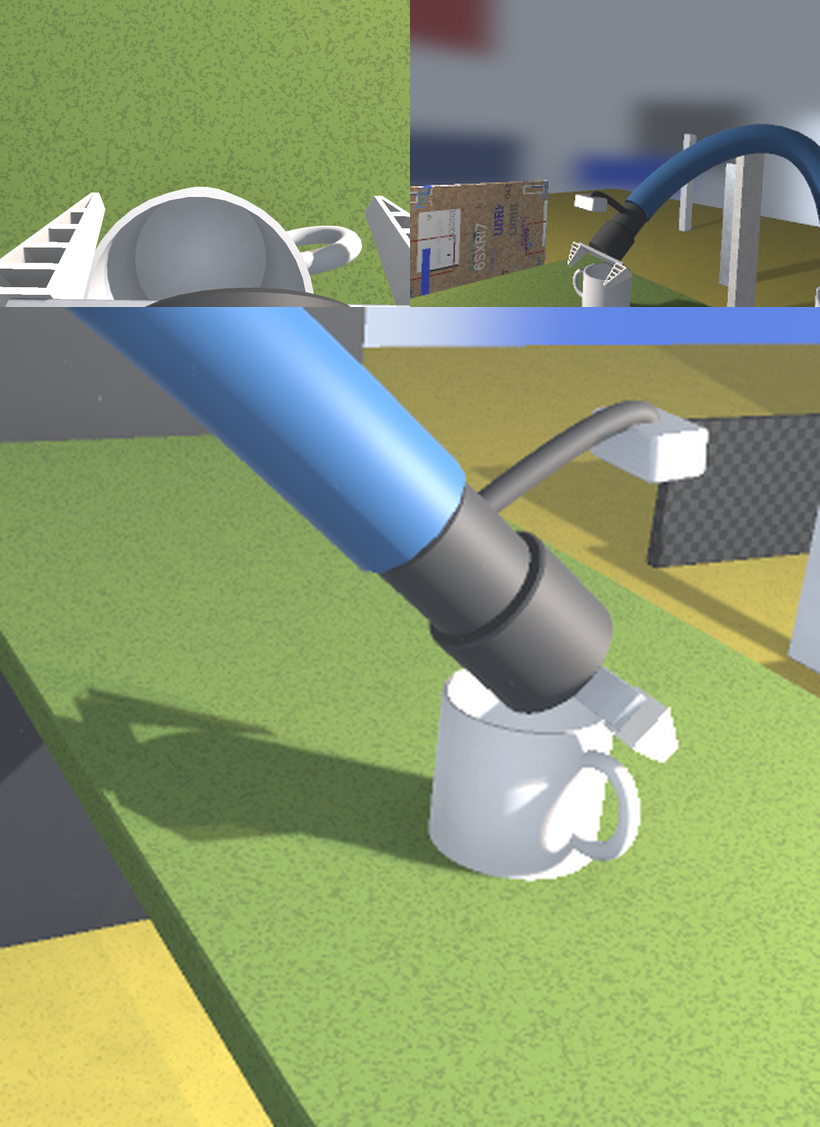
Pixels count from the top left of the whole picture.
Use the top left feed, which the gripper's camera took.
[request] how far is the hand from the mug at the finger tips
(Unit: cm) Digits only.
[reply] 8.3
